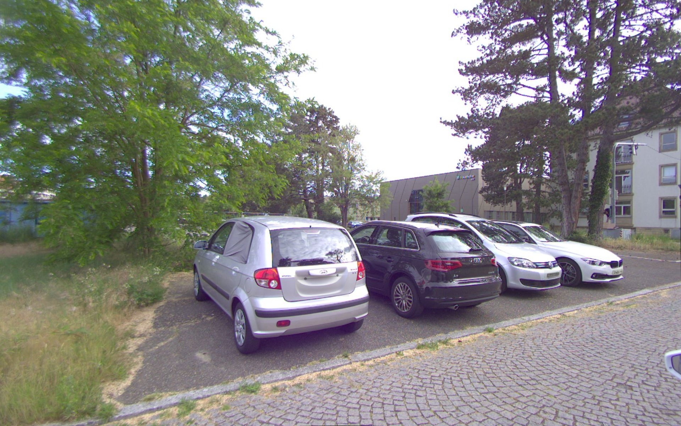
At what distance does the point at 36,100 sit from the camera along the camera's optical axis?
7962mm

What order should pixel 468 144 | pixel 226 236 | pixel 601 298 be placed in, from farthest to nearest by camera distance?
pixel 468 144, pixel 601 298, pixel 226 236

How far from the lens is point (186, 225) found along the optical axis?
7959 millimetres

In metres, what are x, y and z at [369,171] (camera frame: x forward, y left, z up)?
(48.06, -3.63, 5.79)

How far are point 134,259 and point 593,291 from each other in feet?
35.0

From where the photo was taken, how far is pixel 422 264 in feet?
17.0

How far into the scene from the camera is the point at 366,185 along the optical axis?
52.1m

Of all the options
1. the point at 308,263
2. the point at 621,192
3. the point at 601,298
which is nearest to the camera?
the point at 308,263

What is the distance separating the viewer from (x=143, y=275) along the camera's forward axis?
6282mm

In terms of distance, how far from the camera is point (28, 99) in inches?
332

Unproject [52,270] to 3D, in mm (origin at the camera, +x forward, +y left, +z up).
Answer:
(6813, 5667, -1026)

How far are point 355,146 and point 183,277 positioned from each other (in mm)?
40959

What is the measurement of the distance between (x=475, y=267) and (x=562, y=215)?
19.3 metres

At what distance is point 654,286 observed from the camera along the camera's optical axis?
8.63 m

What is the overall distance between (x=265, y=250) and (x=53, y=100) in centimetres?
619

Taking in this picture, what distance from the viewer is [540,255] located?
7.20 m

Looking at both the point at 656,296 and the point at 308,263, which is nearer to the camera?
the point at 308,263

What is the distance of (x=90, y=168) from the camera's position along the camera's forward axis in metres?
8.17

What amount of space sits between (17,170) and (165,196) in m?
2.37

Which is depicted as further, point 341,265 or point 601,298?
point 601,298

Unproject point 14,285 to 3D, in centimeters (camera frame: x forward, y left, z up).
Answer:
(605, 570, -117)

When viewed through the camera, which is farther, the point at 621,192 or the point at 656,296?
the point at 621,192

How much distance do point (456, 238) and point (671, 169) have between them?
46261mm
